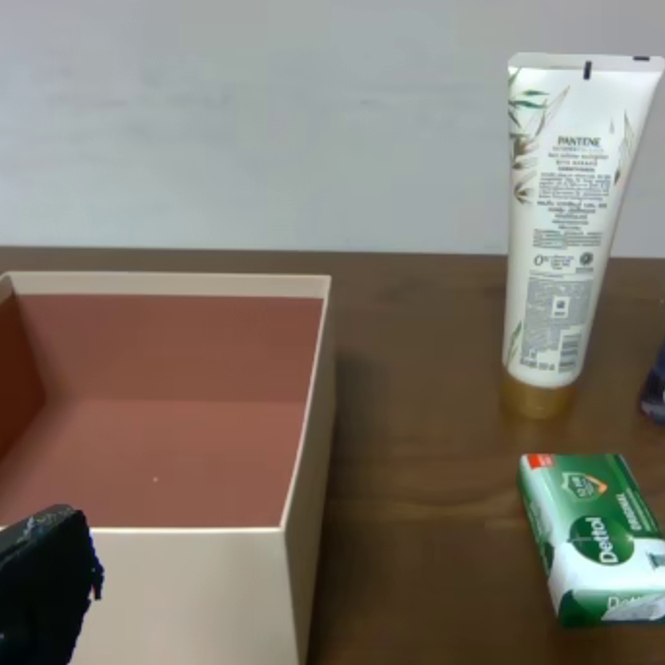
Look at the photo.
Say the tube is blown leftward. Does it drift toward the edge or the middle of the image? the middle
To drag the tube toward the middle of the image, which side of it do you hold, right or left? left
